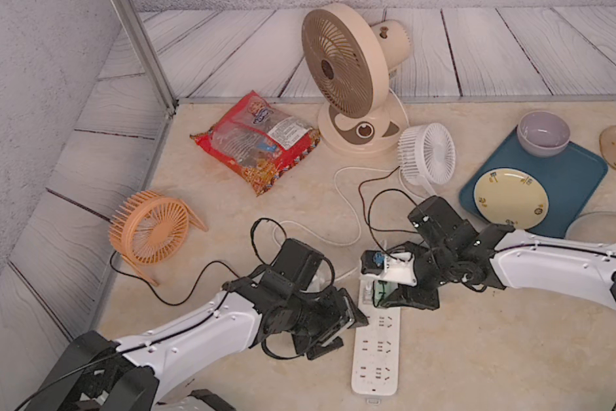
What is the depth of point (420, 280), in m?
0.769
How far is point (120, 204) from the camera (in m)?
0.890
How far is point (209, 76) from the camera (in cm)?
122.5
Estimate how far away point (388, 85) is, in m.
0.953
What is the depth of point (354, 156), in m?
1.114
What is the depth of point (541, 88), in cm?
125.8
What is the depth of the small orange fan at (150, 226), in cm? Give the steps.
True size ≈ 14.8 cm
Edge pixels: (126, 195), (174, 256)
Size in the image = sqrt((174 - 126)^2 + (256 - 195)^2) = 78 px
Focal length ≈ 490 px
Depth = focal length * true size / size in the image = 490 * 14.8 / 78 = 93.0 cm
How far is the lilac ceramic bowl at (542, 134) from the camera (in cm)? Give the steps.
True size ≈ 12.1 cm
Edge pixels: (515, 134), (570, 134)
Size in the image = 570 - 515 = 55 px
Depth = focal length * true size / size in the image = 490 * 12.1 / 55 = 107.8 cm
